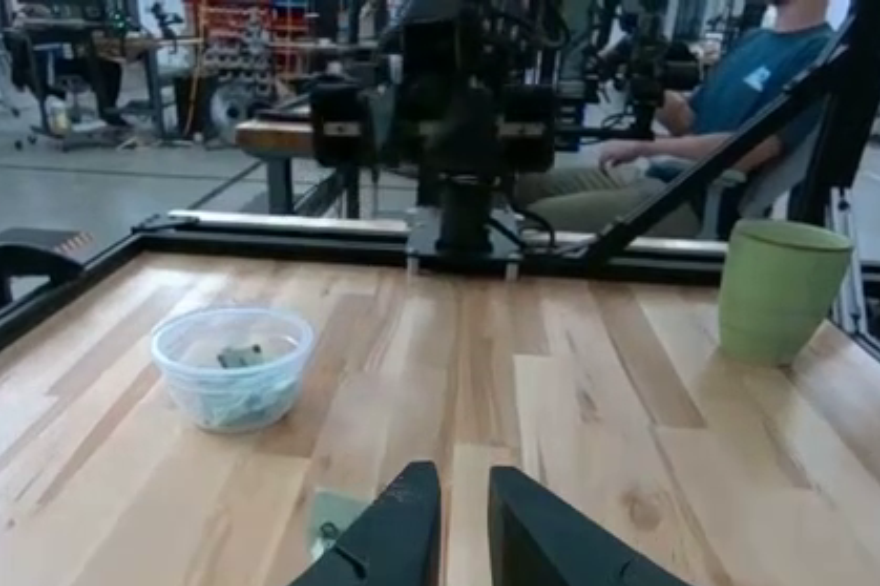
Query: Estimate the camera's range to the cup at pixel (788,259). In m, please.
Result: Roughly 0.517 m.
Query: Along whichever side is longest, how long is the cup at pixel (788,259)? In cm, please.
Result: Roughly 12.0 cm.
